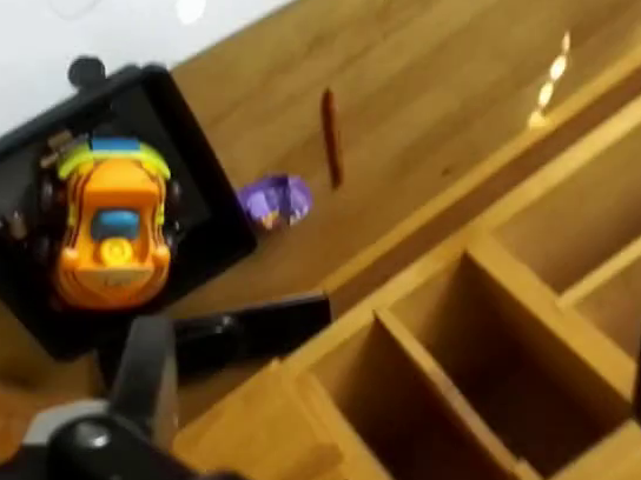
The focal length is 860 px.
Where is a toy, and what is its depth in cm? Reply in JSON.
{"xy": [110, 185], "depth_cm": 55.0}
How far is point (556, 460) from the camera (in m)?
0.539
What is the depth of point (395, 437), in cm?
60.4
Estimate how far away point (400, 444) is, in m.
0.601
